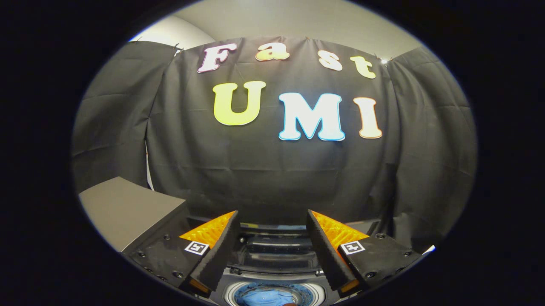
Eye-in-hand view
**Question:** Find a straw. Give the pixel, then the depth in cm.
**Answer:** No straw in this image.

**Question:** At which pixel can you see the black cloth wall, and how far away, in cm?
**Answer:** column 272, row 170, 73 centimetres

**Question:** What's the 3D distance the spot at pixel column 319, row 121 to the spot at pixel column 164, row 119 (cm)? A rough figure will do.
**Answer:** 94 centimetres.

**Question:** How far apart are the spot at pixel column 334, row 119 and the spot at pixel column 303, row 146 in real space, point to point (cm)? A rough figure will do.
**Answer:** 25 centimetres.

